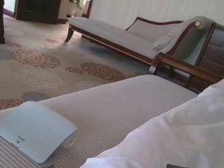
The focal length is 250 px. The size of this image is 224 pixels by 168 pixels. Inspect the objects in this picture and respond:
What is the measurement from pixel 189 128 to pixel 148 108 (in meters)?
0.55

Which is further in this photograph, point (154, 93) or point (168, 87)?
point (168, 87)

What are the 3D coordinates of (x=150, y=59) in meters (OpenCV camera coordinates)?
(0.465, -0.292, 3.125)

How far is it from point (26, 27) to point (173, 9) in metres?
2.20

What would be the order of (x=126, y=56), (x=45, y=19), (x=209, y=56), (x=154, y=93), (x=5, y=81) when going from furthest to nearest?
(x=45, y=19)
(x=126, y=56)
(x=209, y=56)
(x=5, y=81)
(x=154, y=93)

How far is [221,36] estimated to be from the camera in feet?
9.66

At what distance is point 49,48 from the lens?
3.18 m

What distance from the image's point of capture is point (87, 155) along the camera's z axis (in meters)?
0.67

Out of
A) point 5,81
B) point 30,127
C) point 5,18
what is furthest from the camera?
point 5,18

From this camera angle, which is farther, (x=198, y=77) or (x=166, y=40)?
(x=166, y=40)

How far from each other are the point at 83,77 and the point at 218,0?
2061 millimetres

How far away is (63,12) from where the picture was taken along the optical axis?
5053 millimetres

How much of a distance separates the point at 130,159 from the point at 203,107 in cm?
45.3

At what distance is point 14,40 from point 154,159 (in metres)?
3.01

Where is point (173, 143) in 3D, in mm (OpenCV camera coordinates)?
(115, 112, 456)

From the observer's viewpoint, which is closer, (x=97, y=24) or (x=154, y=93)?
(x=154, y=93)

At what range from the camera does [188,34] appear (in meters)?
2.91

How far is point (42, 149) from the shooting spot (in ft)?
1.96

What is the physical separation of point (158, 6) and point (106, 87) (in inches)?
111.21

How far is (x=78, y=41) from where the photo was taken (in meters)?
4.04

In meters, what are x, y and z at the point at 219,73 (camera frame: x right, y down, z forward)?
(1.256, -0.116, 2.976)

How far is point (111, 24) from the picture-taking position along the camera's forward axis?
13.716 ft

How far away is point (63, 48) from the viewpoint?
3.38 m
